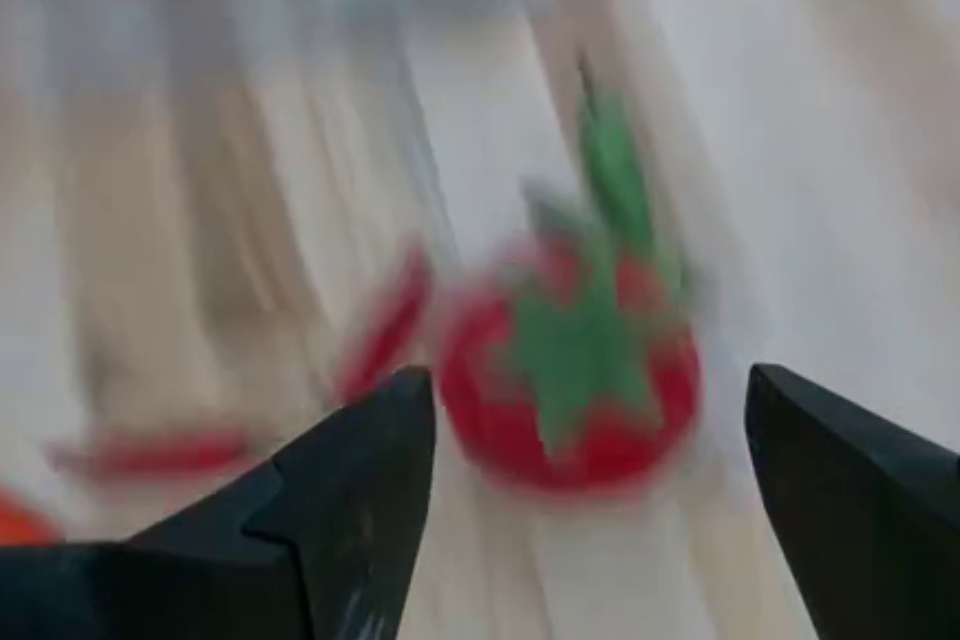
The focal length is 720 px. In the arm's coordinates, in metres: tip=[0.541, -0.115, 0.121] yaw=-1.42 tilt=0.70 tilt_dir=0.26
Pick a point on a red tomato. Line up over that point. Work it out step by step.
Red tomato: pixel (570, 367)
Where the gripper would land: (594, 439)
Offset right in the image ≈ -0.005 m
Offset up in the image ≈ 0.016 m
Image right, in the arm's axes = (cos(yaw), sin(yaw)) = (cos(-1.42), sin(-1.42)) = (0.150, -0.989)
Image up, in the arm's axes = (-sin(yaw), cos(yaw)) = (0.989, 0.150)
Move = offset right * image right + offset up * image up = -0.005 * (0.150, -0.989) + 0.016 * (0.989, 0.150) = (0.015, 0.007) m
New position = tip + move = (0.541, -0.115) + (0.015, 0.007) = (0.556, -0.108) m
Distance to move = sqrt(0.015^2 + 0.007^2) = 0.017 m
Lined up to begin with (within 0.02 m)? 0.017 < 0.02, so yes
